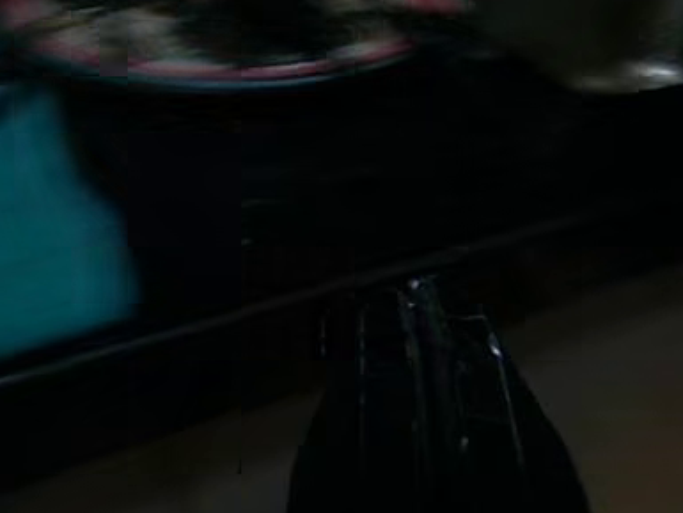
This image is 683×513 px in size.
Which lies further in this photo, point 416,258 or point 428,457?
point 416,258

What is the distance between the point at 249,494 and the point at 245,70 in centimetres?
16.9

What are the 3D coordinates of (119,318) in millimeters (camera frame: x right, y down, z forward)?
(-60, 16, 197)

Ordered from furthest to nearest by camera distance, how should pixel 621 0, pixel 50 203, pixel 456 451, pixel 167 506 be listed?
1. pixel 621 0
2. pixel 167 506
3. pixel 50 203
4. pixel 456 451

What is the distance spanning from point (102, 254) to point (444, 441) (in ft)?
0.52

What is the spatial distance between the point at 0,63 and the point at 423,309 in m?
0.27

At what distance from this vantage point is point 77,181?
0.803 ft

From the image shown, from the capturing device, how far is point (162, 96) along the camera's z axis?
0.29 metres

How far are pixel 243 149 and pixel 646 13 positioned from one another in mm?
694

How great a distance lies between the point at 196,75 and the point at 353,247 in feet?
0.33

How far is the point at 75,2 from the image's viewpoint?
0.32m

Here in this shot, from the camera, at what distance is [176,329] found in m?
0.20

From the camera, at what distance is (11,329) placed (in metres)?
0.19

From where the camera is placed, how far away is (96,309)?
0.634 feet

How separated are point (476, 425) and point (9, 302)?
157 mm

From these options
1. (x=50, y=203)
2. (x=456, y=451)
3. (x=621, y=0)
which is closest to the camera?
(x=456, y=451)

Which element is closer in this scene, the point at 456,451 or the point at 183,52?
the point at 456,451

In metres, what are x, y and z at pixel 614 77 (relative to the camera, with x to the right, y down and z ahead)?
(0.316, -0.208, 0.815)

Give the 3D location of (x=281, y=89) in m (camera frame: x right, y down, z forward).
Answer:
(-0.025, -0.070, 0.299)

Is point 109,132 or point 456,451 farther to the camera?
point 109,132

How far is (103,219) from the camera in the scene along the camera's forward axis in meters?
0.23

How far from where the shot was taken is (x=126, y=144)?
0.878 feet

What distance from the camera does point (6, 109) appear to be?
274mm
